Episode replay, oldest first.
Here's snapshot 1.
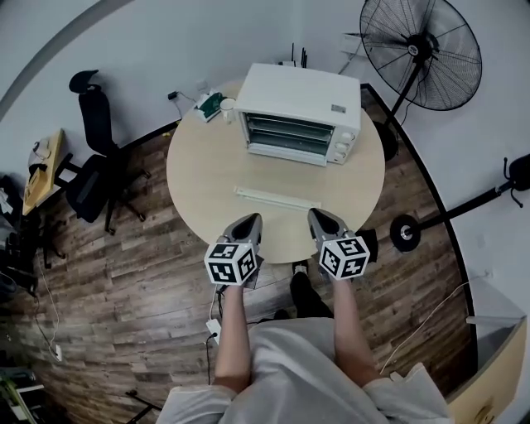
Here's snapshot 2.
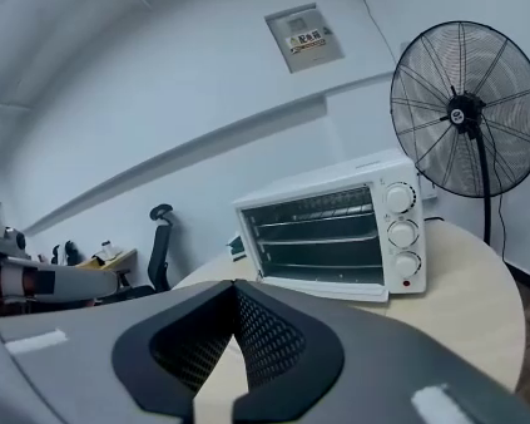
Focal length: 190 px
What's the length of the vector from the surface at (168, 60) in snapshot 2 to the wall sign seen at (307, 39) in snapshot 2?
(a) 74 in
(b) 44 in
b
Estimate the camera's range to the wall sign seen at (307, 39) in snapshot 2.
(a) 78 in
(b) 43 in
b
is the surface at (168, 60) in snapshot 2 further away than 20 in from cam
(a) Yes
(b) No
a
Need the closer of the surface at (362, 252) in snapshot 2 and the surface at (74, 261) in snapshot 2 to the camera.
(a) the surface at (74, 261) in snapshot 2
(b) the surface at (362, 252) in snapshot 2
b
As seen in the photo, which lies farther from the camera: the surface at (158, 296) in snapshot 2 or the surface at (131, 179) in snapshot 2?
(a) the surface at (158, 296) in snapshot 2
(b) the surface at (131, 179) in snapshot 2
b
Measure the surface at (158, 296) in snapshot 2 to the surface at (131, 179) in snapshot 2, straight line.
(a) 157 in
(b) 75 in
b
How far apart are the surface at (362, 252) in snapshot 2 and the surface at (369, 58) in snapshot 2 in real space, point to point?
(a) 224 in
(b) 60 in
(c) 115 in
b
